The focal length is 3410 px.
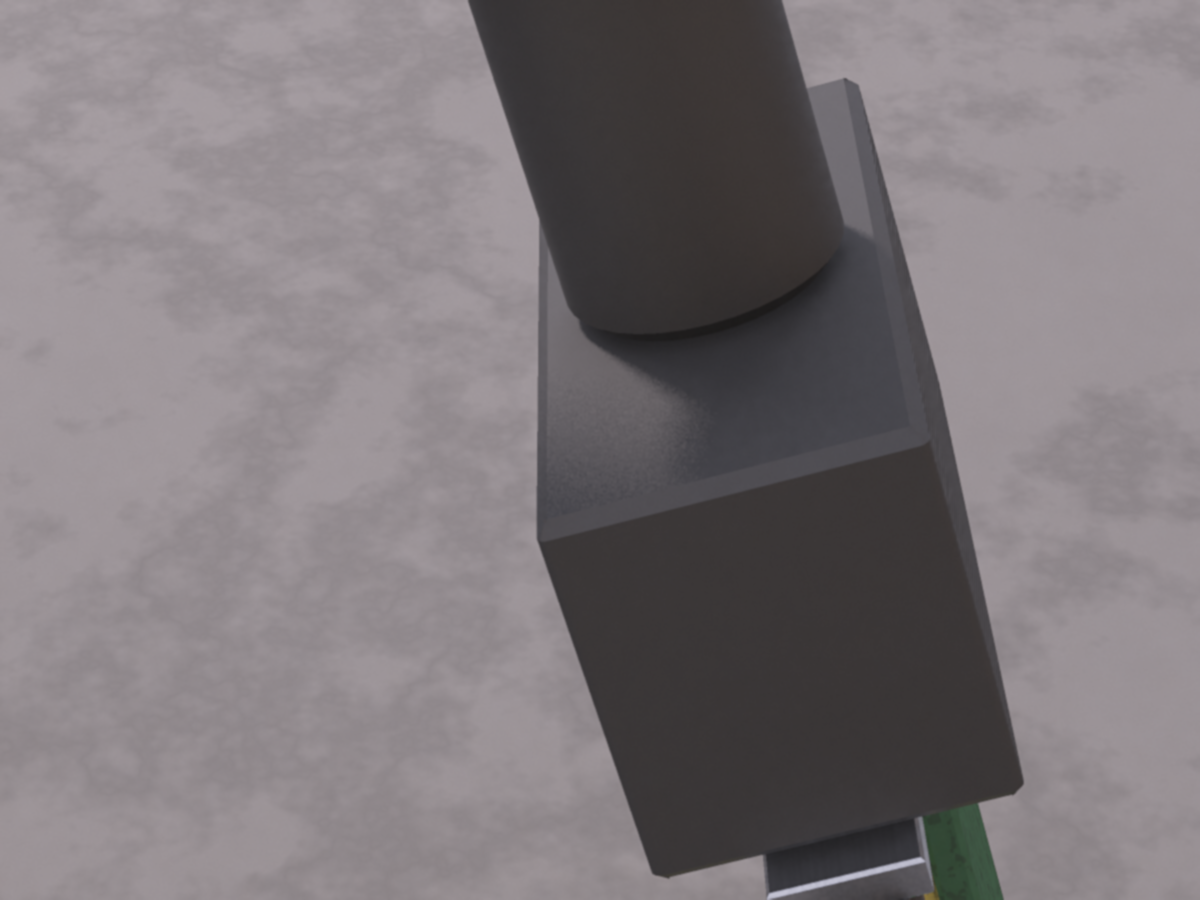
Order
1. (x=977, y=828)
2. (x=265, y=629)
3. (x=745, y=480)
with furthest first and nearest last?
(x=265, y=629) → (x=977, y=828) → (x=745, y=480)

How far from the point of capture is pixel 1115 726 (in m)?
0.745

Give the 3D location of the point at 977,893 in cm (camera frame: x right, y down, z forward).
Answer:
(5.6, 6.6, 50.4)

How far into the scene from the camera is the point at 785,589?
440 mm

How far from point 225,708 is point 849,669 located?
323 millimetres

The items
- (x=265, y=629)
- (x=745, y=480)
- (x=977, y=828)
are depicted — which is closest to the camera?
(x=745, y=480)

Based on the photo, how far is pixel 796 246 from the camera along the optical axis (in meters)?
0.465

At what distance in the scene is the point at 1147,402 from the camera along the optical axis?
832 mm

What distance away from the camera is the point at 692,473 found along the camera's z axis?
436 mm

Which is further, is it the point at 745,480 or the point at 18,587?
the point at 18,587

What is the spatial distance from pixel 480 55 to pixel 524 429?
0.542 ft

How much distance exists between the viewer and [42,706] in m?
0.746

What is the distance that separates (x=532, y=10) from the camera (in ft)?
1.459

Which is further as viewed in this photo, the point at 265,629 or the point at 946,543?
the point at 265,629

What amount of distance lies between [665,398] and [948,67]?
20.01 inches

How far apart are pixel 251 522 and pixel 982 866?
29.9 cm

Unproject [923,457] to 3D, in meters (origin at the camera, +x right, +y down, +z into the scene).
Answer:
(0.041, 0.001, 0.431)

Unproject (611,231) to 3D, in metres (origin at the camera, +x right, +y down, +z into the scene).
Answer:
(0.002, -0.029, 0.460)

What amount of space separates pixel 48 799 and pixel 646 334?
29.9 centimetres

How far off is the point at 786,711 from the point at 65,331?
43.5cm

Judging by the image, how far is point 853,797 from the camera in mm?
456

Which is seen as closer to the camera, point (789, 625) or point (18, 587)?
point (789, 625)

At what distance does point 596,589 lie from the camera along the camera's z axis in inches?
17.30
